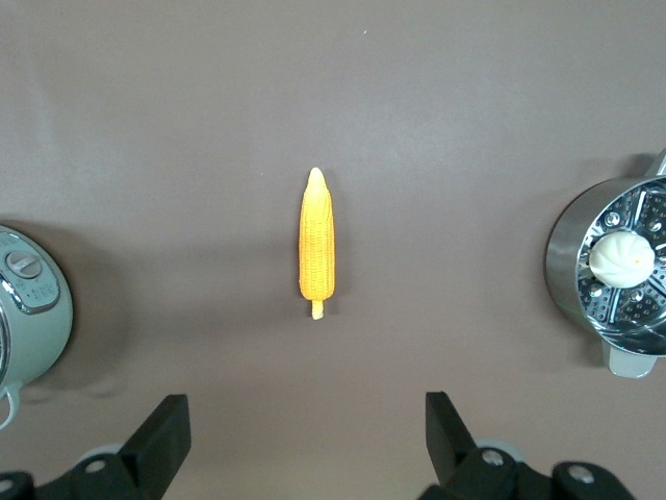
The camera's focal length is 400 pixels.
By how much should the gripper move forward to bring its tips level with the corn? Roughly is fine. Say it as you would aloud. thirty-eight centimetres
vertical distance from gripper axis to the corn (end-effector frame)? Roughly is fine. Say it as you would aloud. up: two centimetres
